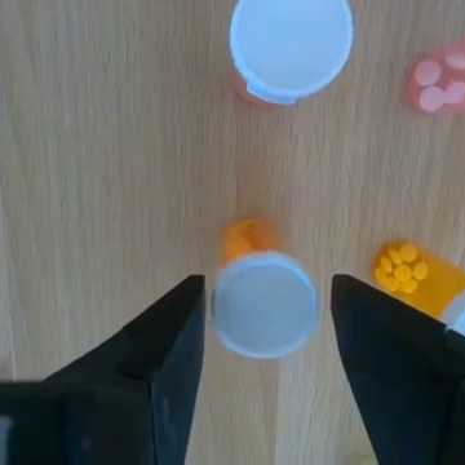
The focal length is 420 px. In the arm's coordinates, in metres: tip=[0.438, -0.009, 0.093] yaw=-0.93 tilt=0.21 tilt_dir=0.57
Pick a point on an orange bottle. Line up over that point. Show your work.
Orange bottle: at (246, 238)
Going straight down, the gripper lands at: (265, 300)
Offset right in the picture ≈ -0.003 m
Offset up in the picture ≈ 0.010 m
Picture right, in the arm's axes = (cos(yaw), sin(yaw)) = (cos(-0.93), sin(-0.93)) = (0.598, -0.802)
Picture up, in the arm's axes = (-sin(yaw), cos(yaw)) = (0.802, 0.598)
Move = offset right × picture right + offset up × picture up = -0.003 × (0.598, -0.802) + 0.010 × (0.802, 0.598) = (0.006, 0.008) m
Target = tip + move = (0.438, -0.009) + (0.006, 0.008) = (0.444, -0.001) m
Distance to move = √(0.006² + 0.008²) = 0.010 m
Already lined up (within 0.02 m)? 0.010 < 0.02, so yes
